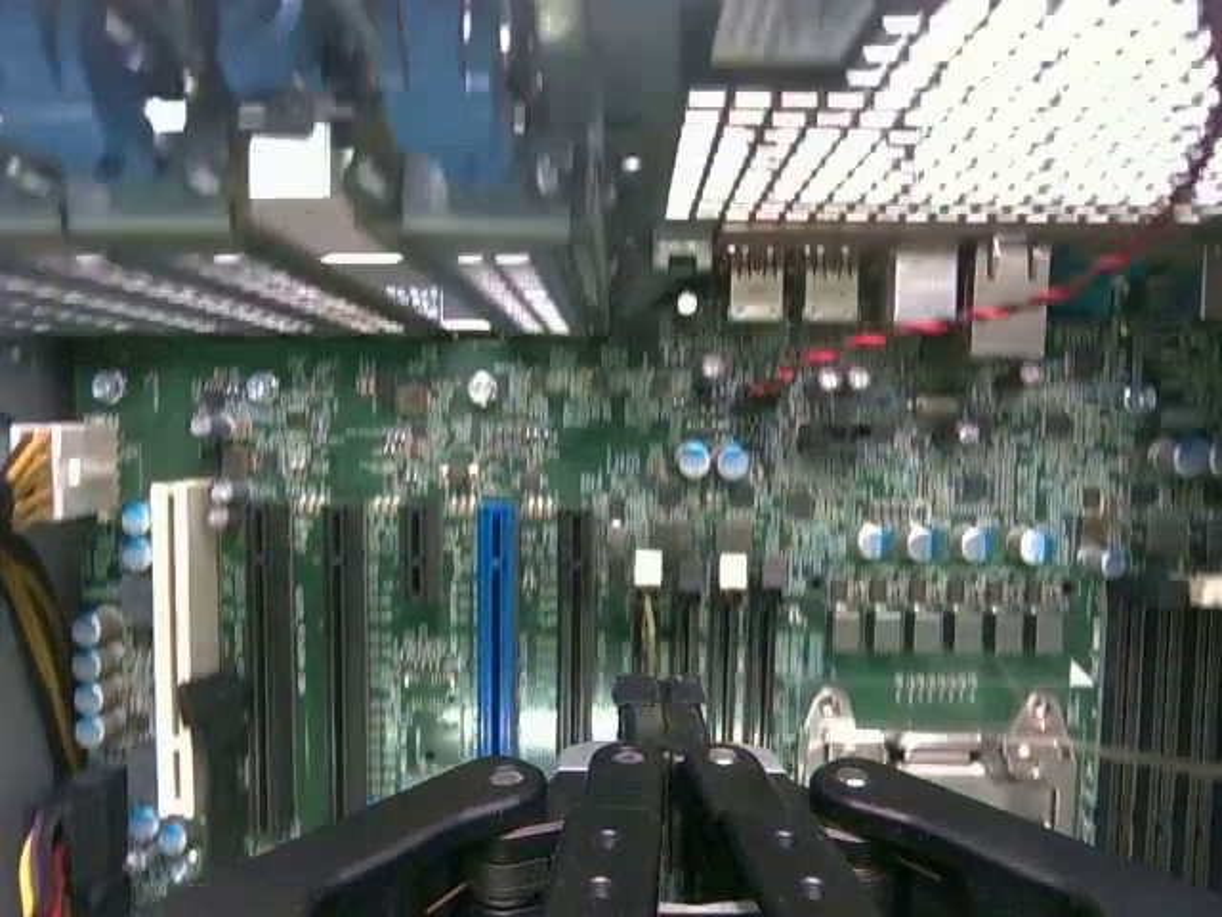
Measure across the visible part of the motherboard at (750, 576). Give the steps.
Physical span ≈ 28.9 cm
Edges: (91, 612), (1191, 553)
Span in the image = √((1191 - 91)² + (612 - 553)²) = 1102 px
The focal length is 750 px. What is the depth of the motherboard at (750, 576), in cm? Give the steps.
Distance = focal length × physical span / span in the image = 750 × 28.9 / 1102 = 19.7 cm
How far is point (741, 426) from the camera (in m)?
0.20
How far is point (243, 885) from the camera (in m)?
0.07
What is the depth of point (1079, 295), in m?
0.19
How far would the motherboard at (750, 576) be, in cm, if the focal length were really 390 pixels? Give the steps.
Distance = focal length × physical span / span in the image = 390 × 28.9 / 1102 = 10.2 cm
